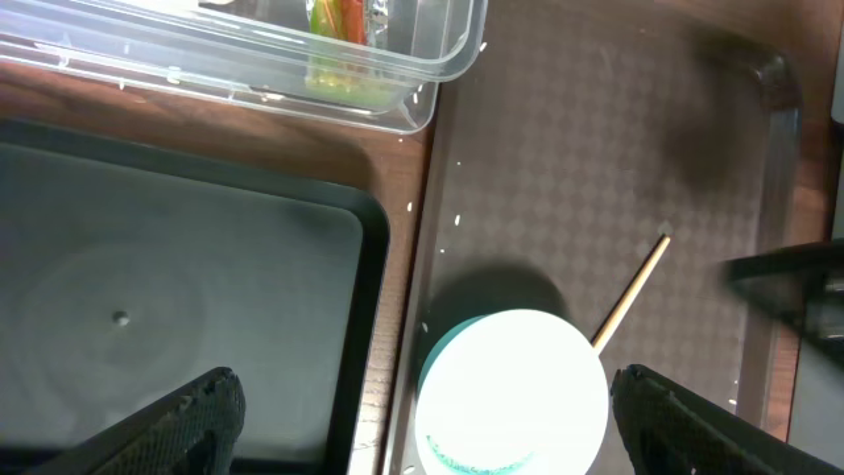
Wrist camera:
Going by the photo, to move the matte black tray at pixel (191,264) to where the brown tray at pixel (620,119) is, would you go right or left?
right

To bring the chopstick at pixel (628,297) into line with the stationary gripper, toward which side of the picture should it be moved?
left

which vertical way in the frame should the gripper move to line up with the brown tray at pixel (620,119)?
up

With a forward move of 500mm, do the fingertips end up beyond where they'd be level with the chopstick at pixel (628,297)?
yes

